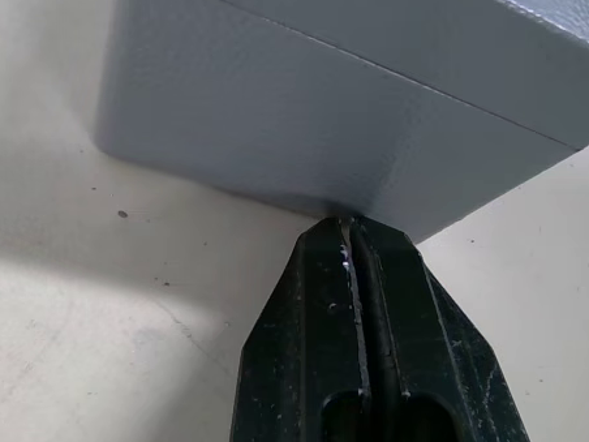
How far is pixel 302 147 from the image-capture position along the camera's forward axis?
8.1 cm

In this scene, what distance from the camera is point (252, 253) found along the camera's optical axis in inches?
3.89

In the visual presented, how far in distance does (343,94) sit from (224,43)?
18 millimetres

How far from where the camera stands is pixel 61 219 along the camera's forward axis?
8.9 centimetres

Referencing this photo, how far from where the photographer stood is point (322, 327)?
0.212 feet

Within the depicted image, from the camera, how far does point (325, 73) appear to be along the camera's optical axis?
67 mm

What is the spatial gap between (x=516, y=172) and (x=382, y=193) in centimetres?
2.2

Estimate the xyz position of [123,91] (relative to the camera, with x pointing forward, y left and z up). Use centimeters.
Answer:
(7.3, 2.5, 1.9)

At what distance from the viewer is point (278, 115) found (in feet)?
0.248

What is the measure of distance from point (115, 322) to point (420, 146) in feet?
0.187

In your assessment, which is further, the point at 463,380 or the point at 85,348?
the point at 85,348

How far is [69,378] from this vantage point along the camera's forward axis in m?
0.080

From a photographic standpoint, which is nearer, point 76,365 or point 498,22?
point 498,22

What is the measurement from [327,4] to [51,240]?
60 mm

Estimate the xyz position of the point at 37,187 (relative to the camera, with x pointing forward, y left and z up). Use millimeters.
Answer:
(89, 45, 6)

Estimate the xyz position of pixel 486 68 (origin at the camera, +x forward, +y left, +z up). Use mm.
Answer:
(65, -25, 20)

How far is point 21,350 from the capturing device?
7.9 cm

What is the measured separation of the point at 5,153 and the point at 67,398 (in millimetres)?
43

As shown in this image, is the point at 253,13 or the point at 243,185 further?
the point at 243,185

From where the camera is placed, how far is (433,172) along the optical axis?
0.083 m
